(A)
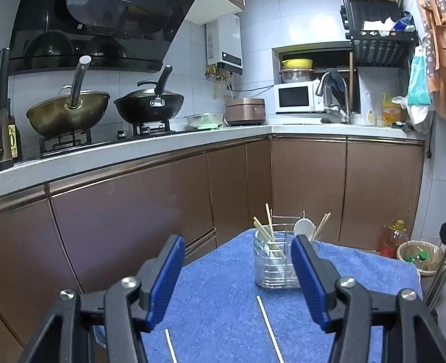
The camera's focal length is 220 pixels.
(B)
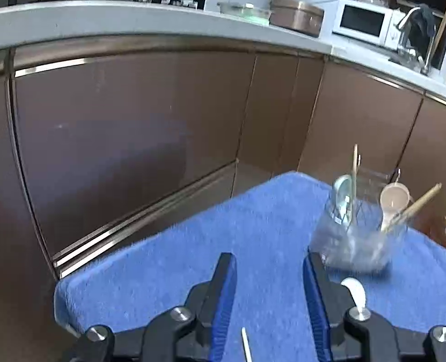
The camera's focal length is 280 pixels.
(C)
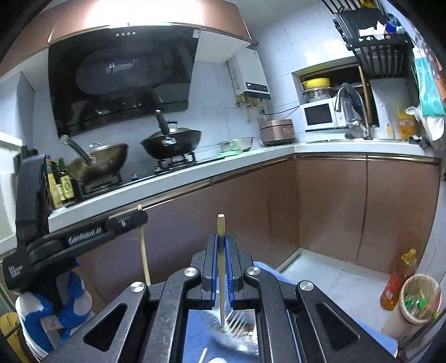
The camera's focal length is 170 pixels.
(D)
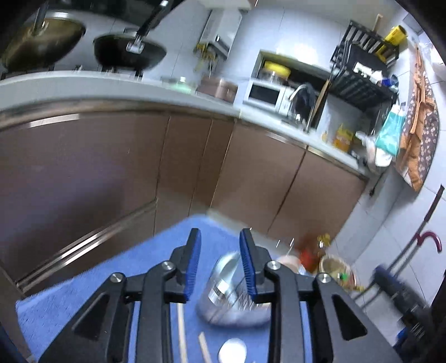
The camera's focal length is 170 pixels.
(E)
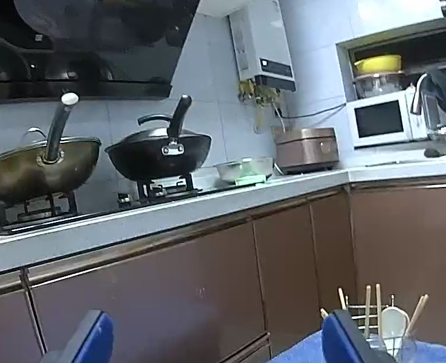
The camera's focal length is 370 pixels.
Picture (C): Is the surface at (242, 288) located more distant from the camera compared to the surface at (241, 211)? No
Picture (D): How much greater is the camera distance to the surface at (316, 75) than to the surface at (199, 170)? 38.5cm
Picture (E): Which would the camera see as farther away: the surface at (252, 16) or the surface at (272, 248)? The surface at (252, 16)
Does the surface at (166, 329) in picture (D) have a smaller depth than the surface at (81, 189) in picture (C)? Yes
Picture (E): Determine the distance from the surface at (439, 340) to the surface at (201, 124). 133.0cm
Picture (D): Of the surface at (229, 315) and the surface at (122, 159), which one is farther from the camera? The surface at (122, 159)
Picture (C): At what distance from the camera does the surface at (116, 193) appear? 45.0cm
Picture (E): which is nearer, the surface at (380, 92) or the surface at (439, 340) The surface at (439, 340)
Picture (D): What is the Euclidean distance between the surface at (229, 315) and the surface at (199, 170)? 68.3cm
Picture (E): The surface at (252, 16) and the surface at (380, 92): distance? 76.0cm
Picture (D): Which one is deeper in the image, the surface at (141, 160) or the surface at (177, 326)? The surface at (141, 160)
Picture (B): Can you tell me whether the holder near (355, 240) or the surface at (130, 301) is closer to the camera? The surface at (130, 301)
